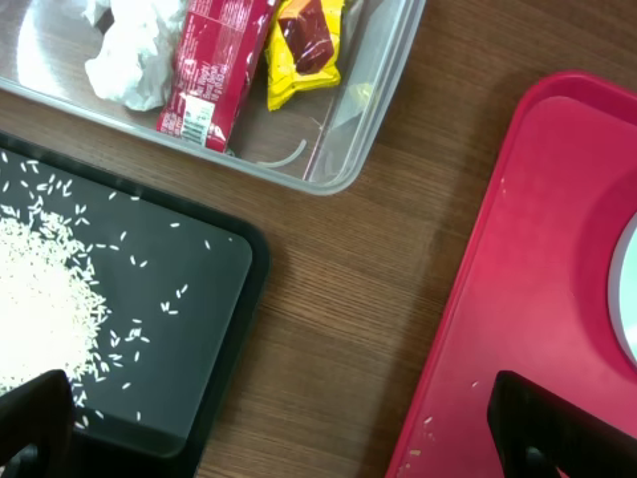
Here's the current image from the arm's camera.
- Is the red wrapper @ (226,25) found on the right side of the jaws from the camera's view? Yes or no?
- No.
- distance left right from fingers to the yellow wrapper @ (303,51), in inches? Reply in plain English.
- My estimate is 0.4 inches right.
- How much should the hand move in the plane normal to the approach direction to point right at the black tray @ (122,449), in inches? Reply in plain English.
- Shift 4.4 inches left and 7.3 inches down.
- My hand camera: how far up or down to the red wrapper @ (226,25) from my aim, in inches? Reply in plain English.
- Roughly 2.9 inches up.
- need the TCP aimed at the yellow wrapper @ (303,51), camera frame up or down? Reply in plain English.
- I'd say up.
- The gripper tips — how far from the red tray @ (597,148), in inches? Reply in plain English.
- roughly 13.8 inches
- Determine the left-right offset of the white tissue @ (129,72) from the fingertips. Answer in inches. Reply in plain English.
- From here, 3.4 inches left.
- Along the approach direction, how far is the red wrapper @ (226,25) past the fingertips, in inches? Reply in plain English.
- Estimated 8.2 inches.
